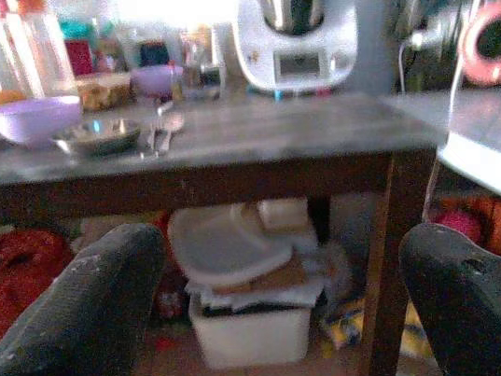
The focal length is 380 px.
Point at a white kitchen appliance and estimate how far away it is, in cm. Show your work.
Pixel: (313, 60)
Edges: (236, 46), (356, 46)
Size in pixels = 356 - 236 = 120 px
Real size ≈ 26.6 cm
Depth = focal length · real size / size in pixels = 380 · 26.6 / 120 = 84.2 cm
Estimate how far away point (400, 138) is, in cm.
50.6
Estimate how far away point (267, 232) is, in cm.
108.3
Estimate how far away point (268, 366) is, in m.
1.017
